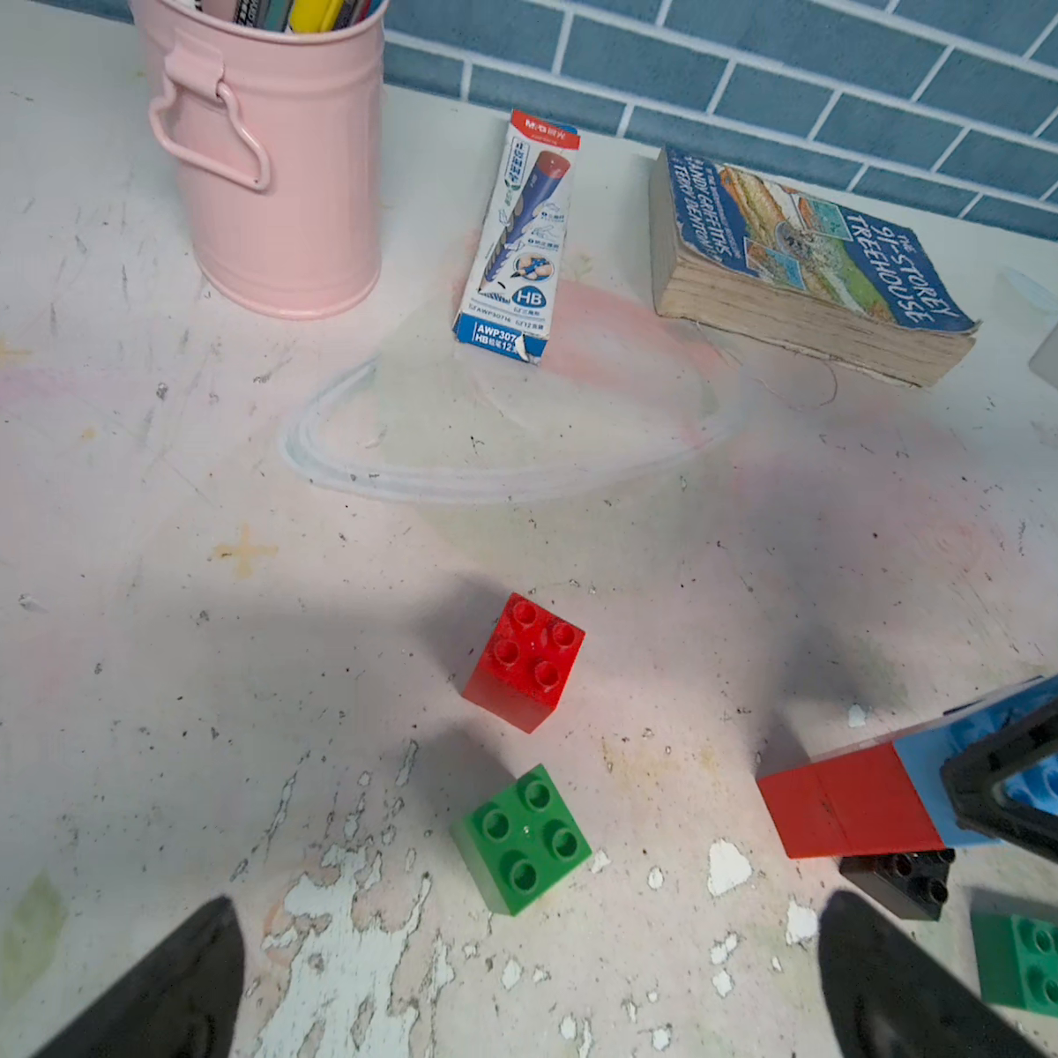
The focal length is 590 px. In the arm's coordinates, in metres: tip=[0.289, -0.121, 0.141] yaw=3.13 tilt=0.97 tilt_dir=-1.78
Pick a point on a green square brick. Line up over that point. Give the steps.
Green square brick: pixel (523, 846)
Spot straight below the gripper: (428, 897)
Error right in the picture ≈ 0.024 m
Error up in the picture ≈ 0.013 m
Picture right, in the arm's axes = (cos(yaw), sin(yaw)) = (cos(3.13), sin(3.13)) = (-1.000, 0.012)
Picture up, in the arm's axes = (-sin(yaw), cos(yaw)) = (-0.012, -1.000)
Move = error right × picture right + error up × picture up = 0.024 × (-1.000, 0.012) + 0.013 × (-0.012, -1.000) = (-0.024, -0.013) m
Target = tip + move = (0.289, -0.121) + (-0.024, -0.013) = (0.265, -0.134) m
Distance to move = √((-0.024)² + (-0.013)²) = 0.027 m
Lined up before the move (within 0.02 m)? 0.027 ≥ 0.02, so no
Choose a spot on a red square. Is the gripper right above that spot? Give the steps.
Red square: pixel (523, 670)
Spot straight below the gripper: (428, 897)
Error right in the picture ≈ 0.024 m
Error up in the picture ≈ 0.067 m
Picture right, in the arm's axes = (cos(yaw), sin(yaw)) = (cos(3.13), sin(3.13)) = (-1.000, 0.012)
Picture up, in the arm's axes = (-sin(yaw), cos(yaw)) = (-0.012, -1.000)
Move = error right × picture right + error up × picture up = 0.024 × (-1.000, 0.012) + 0.067 × (-0.012, -1.000) = (-0.025, -0.067) m
Target = tip + move = (0.289, -0.121) + (-0.025, -0.067) = (0.264, -0.188) m
Distance to move = √((-0.025)² + (-0.067)²) = 0.072 m
Lined up (within 0.02 m)? 0.072 ≥ 0.02, so no
